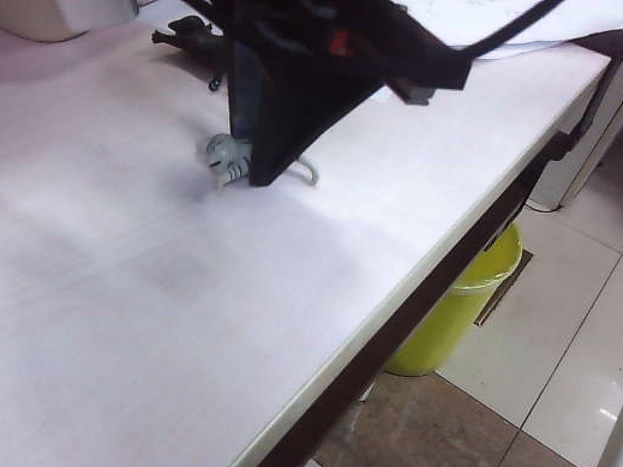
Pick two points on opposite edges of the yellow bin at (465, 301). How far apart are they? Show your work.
Real span ≈ 32.7 cm
Edge pixels: (403, 376), (521, 238)
Span in pixels = sqrt((521 - 403)^2 + (376 - 238)^2) = 182 px
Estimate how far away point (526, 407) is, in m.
1.002
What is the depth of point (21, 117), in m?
0.279
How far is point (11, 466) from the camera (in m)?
0.168
